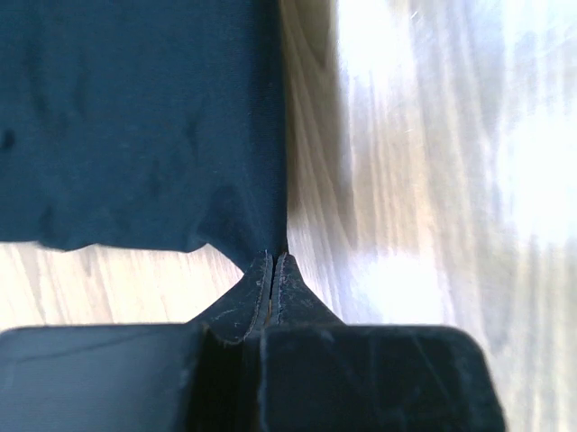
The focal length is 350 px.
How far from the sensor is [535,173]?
16.2 centimetres

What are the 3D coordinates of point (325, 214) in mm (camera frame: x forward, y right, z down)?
(202, 20, -4)

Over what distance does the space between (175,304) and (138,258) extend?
0.044 m

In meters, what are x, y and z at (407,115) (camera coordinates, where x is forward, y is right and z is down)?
(0.175, 0.058, -0.052)

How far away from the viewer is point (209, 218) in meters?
0.214

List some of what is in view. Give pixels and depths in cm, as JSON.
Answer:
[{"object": "black cloth", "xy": [136, 118], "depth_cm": 21.4}]

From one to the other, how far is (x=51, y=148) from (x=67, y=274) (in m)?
0.115

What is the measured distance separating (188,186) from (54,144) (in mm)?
102

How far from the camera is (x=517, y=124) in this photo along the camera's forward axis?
0.160 meters

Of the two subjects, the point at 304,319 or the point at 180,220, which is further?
the point at 180,220

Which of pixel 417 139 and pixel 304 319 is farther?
pixel 417 139

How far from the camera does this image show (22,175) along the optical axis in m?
0.249

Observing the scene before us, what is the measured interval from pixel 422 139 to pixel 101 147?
7.62 inches

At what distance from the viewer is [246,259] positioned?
205 mm

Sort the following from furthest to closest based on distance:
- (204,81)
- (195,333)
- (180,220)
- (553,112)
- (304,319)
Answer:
(180,220)
(204,81)
(553,112)
(304,319)
(195,333)

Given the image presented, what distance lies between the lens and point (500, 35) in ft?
0.504

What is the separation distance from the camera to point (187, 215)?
0.223 m

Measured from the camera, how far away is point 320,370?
3.1cm
